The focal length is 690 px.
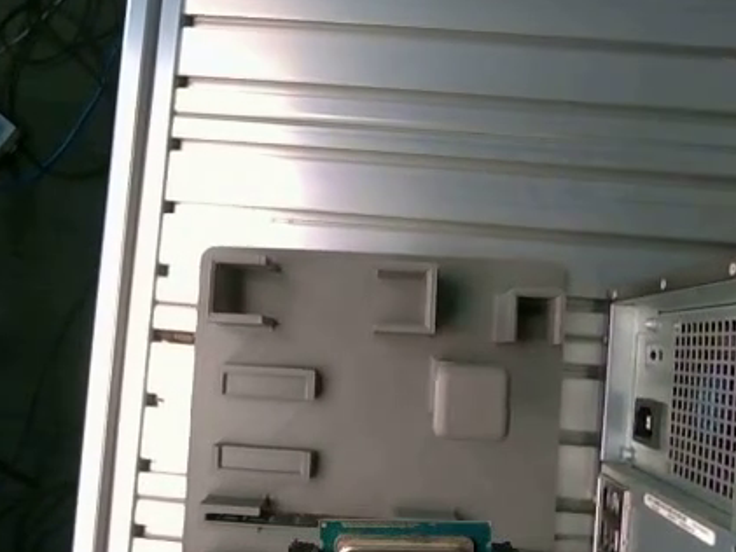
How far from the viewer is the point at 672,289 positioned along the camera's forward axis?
319 millimetres

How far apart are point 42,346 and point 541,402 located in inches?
43.84

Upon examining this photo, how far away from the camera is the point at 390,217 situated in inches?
16.72

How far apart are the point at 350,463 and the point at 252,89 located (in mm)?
238

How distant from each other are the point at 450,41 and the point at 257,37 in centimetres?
12.0

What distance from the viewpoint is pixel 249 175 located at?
16.94 inches

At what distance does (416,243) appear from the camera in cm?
42.2

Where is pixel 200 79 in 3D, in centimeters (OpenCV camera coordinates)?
(-10.6, -12.4, 44.0)

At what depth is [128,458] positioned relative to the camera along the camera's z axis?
0.41 m

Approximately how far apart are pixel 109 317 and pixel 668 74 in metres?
0.37

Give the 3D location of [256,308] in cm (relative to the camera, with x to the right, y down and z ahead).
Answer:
(-6.7, 2.0, 41.4)

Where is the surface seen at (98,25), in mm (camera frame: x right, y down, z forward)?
(-514, -478, 1325)

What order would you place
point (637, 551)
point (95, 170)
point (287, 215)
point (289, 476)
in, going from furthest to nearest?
point (95, 170) > point (287, 215) > point (289, 476) > point (637, 551)

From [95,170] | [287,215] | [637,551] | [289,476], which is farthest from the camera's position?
[95,170]

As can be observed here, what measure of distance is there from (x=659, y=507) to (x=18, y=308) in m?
1.24

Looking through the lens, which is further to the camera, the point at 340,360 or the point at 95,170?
the point at 95,170

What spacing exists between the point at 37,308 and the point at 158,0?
0.98 meters

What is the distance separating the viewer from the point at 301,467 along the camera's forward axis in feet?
1.29

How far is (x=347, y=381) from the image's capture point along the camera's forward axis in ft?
1.34

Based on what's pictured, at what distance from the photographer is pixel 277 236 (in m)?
0.43

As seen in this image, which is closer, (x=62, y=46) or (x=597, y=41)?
(x=597, y=41)

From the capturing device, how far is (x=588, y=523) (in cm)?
40.2
